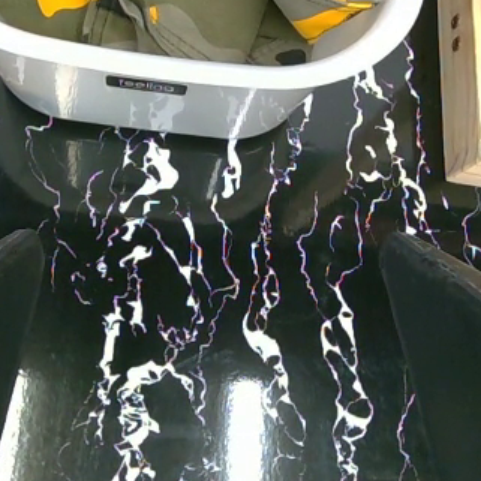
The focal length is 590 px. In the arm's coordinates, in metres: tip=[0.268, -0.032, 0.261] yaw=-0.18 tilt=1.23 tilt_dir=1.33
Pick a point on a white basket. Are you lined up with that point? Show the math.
White basket: at (77, 81)
Where the gripper would land if lowered vertically: (154, 332)
Offset right in the picture ≈ -0.056 m
Offset up in the picture ≈ 0.127 m
Picture right, in the arm's axes = (cos(yaw), sin(yaw)) = (cos(-0.18), sin(-0.18)) = (0.984, -0.179)
Picture up, in the arm's axes = (-sin(yaw), cos(yaw)) = (0.179, 0.984)
Move = offset right · picture right + offset up · picture up = -0.056 · (0.984, -0.179) + 0.127 · (0.179, 0.984) = (-0.032, 0.135) m
Goal = tip + move = (0.268, -0.032) + (-0.032, 0.135) = (0.236, 0.103) m
Length of the move = √((-0.032)² + 0.135²) = 0.139 m
Lined up (within 0.02 m)? 0.139 ≥ 0.02, so no
